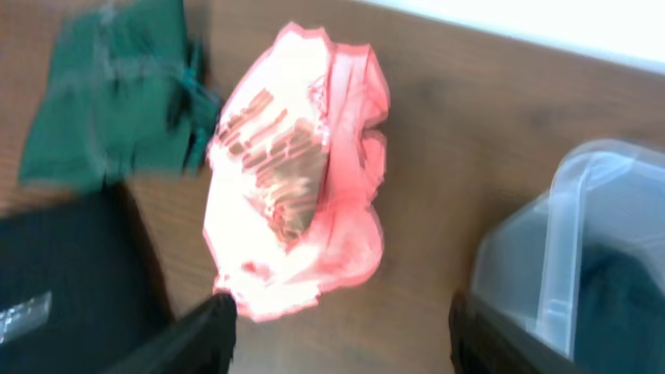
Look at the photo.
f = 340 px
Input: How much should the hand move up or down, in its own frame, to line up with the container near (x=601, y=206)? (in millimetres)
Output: 25 millimetres down
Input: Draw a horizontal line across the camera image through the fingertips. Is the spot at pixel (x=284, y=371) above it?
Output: no
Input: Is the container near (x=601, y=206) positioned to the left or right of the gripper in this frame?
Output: right
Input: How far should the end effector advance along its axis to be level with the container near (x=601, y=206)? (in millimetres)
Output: about 103 millimetres
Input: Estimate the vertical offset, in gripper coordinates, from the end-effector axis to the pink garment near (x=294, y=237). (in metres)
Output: 0.060 metres down
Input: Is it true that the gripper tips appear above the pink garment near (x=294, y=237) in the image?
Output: no
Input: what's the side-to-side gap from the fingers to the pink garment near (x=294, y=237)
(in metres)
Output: 0.027 metres to the left
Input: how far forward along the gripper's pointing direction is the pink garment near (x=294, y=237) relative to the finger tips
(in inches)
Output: about 4.8 inches
